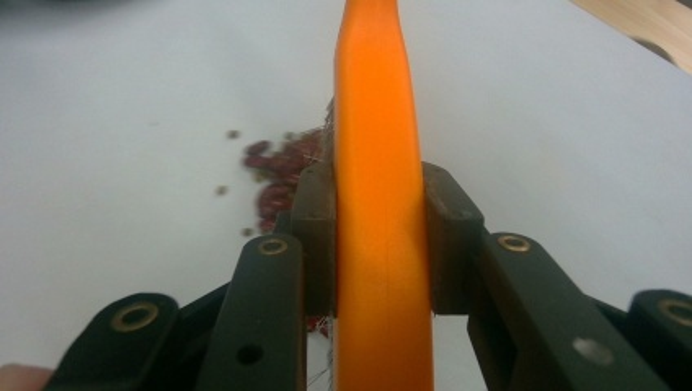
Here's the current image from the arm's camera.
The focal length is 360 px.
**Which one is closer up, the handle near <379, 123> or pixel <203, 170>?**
the handle near <379, 123>

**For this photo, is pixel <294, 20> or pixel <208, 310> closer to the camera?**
pixel <208, 310>

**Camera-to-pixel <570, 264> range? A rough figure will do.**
approximately 19 cm

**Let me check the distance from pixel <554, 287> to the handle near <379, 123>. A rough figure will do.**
approximately 5 cm

